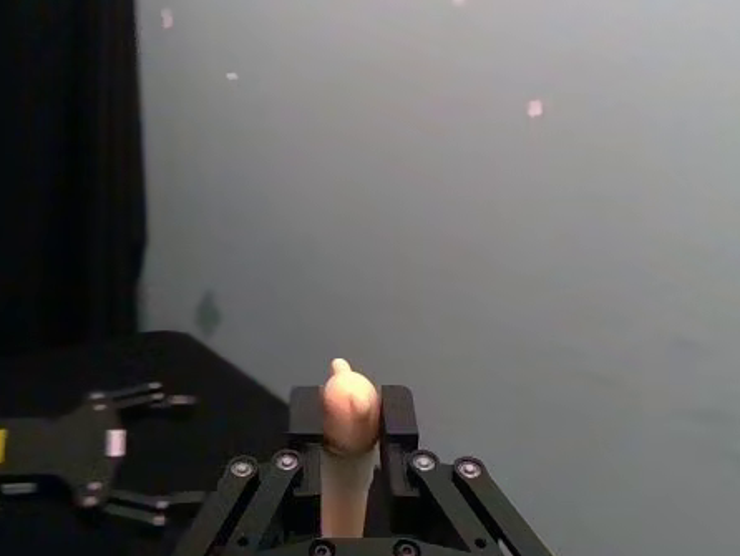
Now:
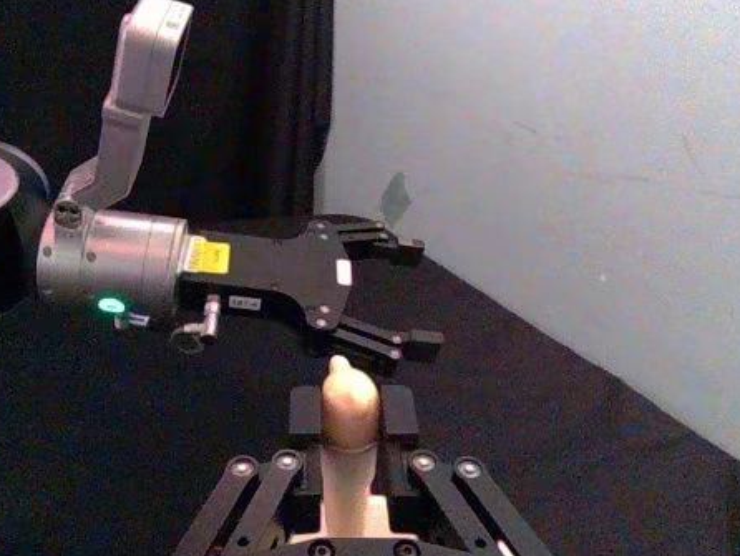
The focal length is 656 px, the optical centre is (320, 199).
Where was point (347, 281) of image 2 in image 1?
[119, 452]
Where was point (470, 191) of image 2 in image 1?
[270, 311]
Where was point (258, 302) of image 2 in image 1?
[31, 486]
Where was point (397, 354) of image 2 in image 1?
[161, 519]
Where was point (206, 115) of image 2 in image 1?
[18, 241]
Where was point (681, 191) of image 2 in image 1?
[426, 316]
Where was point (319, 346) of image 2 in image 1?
[93, 520]
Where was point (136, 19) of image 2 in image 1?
out of view
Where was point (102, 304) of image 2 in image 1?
out of view
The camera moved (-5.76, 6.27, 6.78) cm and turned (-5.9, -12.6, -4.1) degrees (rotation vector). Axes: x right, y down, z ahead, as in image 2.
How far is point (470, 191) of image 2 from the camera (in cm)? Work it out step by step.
Match in image 1: (270, 311)
Lens distortion: small
With the camera's turn undone = (270, 311) rotated by (5.9, 12.6, 4.1) degrees = (409, 244)
Parallax in x = 409 - 470 = -61 px
Pixels from centre = 409 - 320 = 89 px
Depth = (focal length * move right - pixels from centre * move ahead) / parallax = (656 * (-5.76) - 89 * 6.78) / (-61) = (-3778.56 - 603.42) / (-61) = -4381.98 / (-61) = 71.8 cm
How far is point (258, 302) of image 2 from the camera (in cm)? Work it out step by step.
Match in image 1: (31, 486)
Lens distortion: small
With the camera's turn undone = (31, 486) rotated by (5.9, 12.6, 4.1) degrees = (182, 378)
Parallax in x = 182 - 258 = -76 px
Pixels from centre = 182 - 320 = -138 px
Depth = (focal length * move right - pixels from centre * move ahead) / parallax = (656 * (-5.76) - (-138) * 6.78) / (-76) = (-3778.56 - (-935.64)) / (-76) = -2842.92 / (-76) = 37.4 cm
